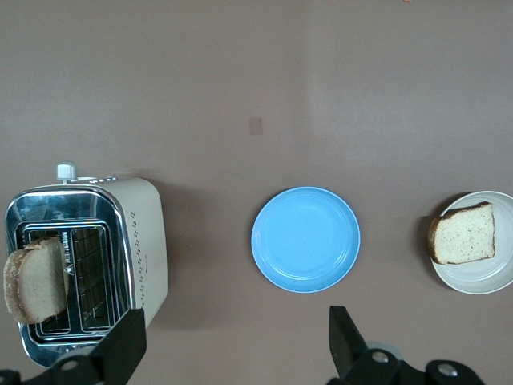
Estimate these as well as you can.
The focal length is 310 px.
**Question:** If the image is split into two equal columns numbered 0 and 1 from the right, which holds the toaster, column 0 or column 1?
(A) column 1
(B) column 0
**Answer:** A

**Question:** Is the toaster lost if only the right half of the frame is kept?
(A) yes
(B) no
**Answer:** A

